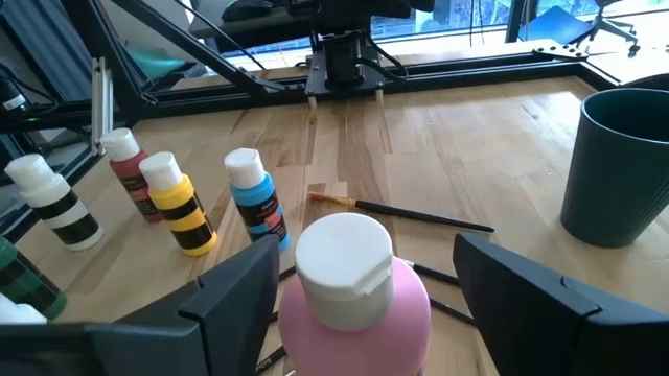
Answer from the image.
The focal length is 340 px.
Is the pink bottle at pixel x=353, y=309's pixel column index in the image lower than the yellow bottle at pixel x=172, y=194's?
no
Comparing closeness to the camera, which of these claims is a mistake: the yellow bottle at pixel x=172, y=194 is nearer or the pink bottle at pixel x=353, y=309 is nearer?
the yellow bottle is nearer
Seen from in front of a backlit sign showing this photo, does the white cap at pixel x=345, y=244 appear to the left or right of the yellow bottle at pixel x=172, y=194?
right
Ranked by vertical place in the image, with rank 1 nearest the top edge, which of the yellow bottle at pixel x=172, y=194 or the pink bottle at pixel x=353, y=309 has the higher-numbered rank?
the pink bottle
Moving the pink bottle at pixel x=353, y=309 and the yellow bottle at pixel x=172, y=194 only sideways so that one eclipses the other as seen from the camera, which does the eclipsing, the yellow bottle at pixel x=172, y=194 or the pink bottle at pixel x=353, y=309?
the pink bottle
